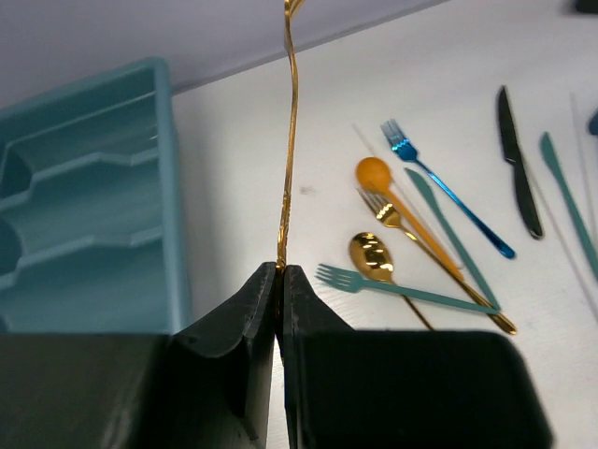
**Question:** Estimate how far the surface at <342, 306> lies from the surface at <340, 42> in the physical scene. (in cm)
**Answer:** 42.0

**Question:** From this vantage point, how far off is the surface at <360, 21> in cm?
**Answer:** 58.2

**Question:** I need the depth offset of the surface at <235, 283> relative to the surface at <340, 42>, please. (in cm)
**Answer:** -15.5

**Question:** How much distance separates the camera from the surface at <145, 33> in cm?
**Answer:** 52.8

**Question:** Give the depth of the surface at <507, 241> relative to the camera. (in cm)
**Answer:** 37.6

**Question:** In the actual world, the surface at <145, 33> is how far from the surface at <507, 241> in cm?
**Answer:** 55.4

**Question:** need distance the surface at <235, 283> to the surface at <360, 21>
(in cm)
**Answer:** 46.3

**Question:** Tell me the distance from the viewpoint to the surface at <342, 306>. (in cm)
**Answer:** 38.0

